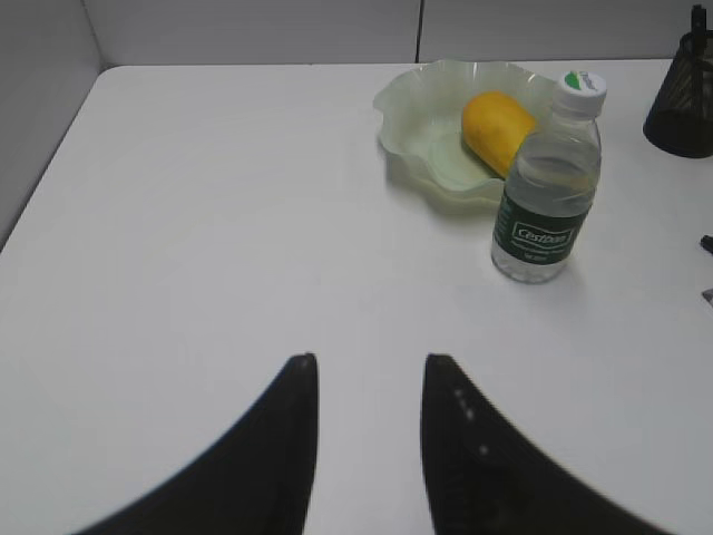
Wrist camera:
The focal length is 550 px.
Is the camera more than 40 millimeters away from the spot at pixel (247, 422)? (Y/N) Y
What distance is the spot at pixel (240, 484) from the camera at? roughly 71 millimeters
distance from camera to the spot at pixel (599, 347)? roughly 411 millimeters
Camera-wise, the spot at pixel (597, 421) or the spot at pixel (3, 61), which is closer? the spot at pixel (597, 421)
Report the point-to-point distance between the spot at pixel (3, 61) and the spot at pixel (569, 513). roughly 564 millimeters
